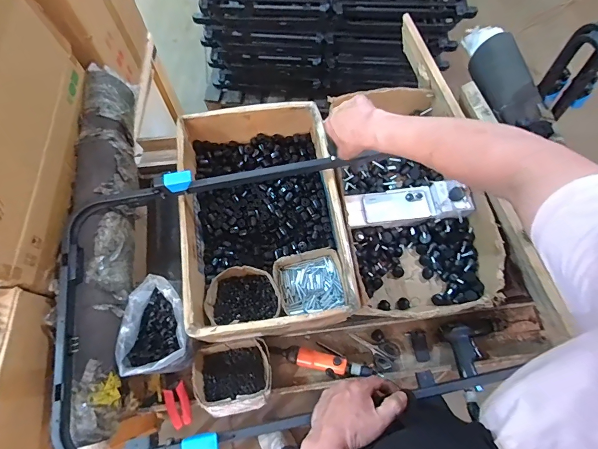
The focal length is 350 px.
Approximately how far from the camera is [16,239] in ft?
2.09

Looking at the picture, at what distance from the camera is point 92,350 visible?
658 millimetres

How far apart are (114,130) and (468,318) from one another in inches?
38.30

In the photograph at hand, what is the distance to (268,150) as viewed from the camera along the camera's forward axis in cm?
94.3

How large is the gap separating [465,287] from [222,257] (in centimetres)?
58.7

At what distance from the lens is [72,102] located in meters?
0.84

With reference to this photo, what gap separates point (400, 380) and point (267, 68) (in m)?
1.44

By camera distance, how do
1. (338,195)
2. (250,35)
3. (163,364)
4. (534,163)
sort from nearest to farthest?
(534,163) < (163,364) < (338,195) < (250,35)

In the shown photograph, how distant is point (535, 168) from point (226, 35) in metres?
1.45

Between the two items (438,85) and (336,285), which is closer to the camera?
(336,285)

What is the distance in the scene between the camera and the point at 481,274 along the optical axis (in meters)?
0.83

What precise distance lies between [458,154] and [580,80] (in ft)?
2.21

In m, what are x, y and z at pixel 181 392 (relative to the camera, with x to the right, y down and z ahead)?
(-0.266, 0.378, 0.797)

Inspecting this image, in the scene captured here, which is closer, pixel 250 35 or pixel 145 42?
pixel 145 42

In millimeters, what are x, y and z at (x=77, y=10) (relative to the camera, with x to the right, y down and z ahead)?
(-506, -488, 808)

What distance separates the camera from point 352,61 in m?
1.61

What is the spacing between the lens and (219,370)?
815 millimetres

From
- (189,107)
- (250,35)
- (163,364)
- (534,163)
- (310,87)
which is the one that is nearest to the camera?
(534,163)

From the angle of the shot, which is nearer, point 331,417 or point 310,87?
point 331,417

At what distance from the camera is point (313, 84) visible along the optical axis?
5.605 ft

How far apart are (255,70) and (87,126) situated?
1.01 meters

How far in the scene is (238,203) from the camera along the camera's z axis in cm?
91.6

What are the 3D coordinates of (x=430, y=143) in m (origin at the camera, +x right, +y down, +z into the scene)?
(0.177, -0.108, 0.475)
